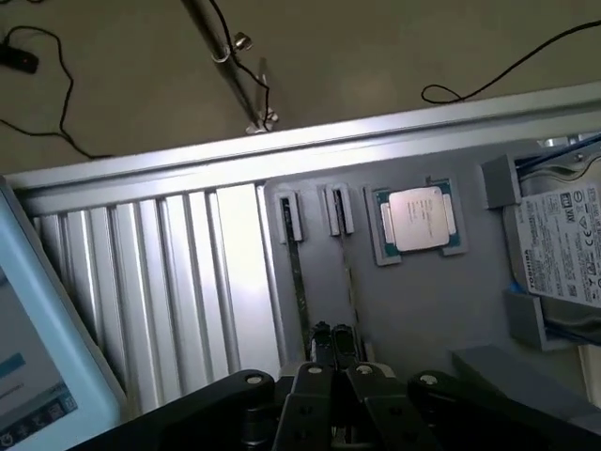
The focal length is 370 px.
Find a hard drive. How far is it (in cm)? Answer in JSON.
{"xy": [564, 244], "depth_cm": 19.8}
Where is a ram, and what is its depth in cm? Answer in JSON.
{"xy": [300, 281], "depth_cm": 26.5}
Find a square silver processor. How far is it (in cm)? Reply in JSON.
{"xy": [420, 217], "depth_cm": 25.6}
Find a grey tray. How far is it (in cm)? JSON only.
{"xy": [413, 310], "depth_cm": 26.6}
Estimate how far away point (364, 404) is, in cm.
8.6
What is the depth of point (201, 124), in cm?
115.8
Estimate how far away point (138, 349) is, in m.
0.281
